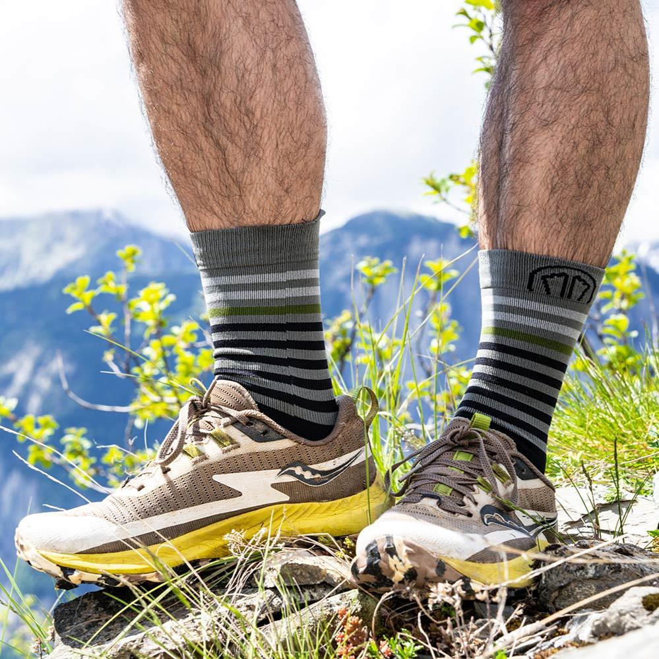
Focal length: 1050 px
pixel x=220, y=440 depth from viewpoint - 84.1 centimetres
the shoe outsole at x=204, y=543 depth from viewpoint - 82.9 centimetres
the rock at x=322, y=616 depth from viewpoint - 75.6 centimetres
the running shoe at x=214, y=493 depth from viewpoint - 83.1 centimetres
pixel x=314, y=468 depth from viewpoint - 85.5 centimetres
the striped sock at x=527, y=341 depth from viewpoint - 85.6 centimetres
